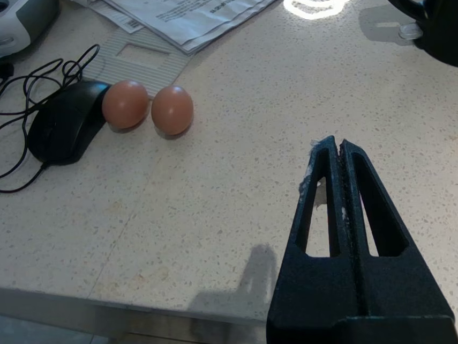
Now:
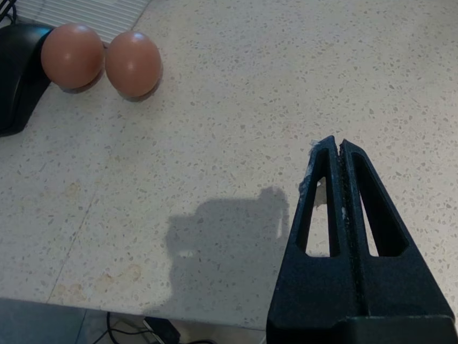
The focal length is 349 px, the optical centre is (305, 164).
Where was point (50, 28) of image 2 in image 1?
[108, 85]
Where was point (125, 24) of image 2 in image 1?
[166, 83]
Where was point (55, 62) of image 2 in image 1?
[112, 108]
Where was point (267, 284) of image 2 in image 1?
[274, 283]
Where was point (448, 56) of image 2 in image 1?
[421, 107]
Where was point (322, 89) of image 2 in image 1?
[321, 131]
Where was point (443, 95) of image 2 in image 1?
[419, 135]
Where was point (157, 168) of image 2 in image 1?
[185, 190]
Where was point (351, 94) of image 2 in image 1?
[344, 135]
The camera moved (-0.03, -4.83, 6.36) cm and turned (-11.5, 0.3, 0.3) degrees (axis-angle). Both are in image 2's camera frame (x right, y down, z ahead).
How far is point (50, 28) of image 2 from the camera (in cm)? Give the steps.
In image 1: (108, 85)
Lens distortion: small
With the camera's turn undone = (108, 85) rotated by (11.5, -0.3, -0.3) degrees = (91, 8)
Shift in x = 91 - 50 = 41 px
Pixels from centre = 91 - 305 = -214 px
Depth = (focal length · move right - pixels from centre · move ahead) / shift = (349 · (-0.03) - (-214) · 6.36) / 41 = (-10.47 - (-1361.04)) / 41 = 1350.57 / 41 = 32.9 cm
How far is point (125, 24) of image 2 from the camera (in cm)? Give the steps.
In image 1: (166, 83)
Lens distortion: small
With the camera's turn undone = (166, 83) rotated by (11.5, -0.3, -0.3) degrees = (153, 5)
Shift in x = 153 - 125 = 28 px
Pixels from centre = 153 - 305 = -152 px
Depth = (focal length · move right - pixels from centre · move ahead) / shift = (349 · (-0.03) - (-152) · 6.36) / 28 = (-10.47 - (-966.72)) / 28 = 956.25 / 28 = 34.2 cm
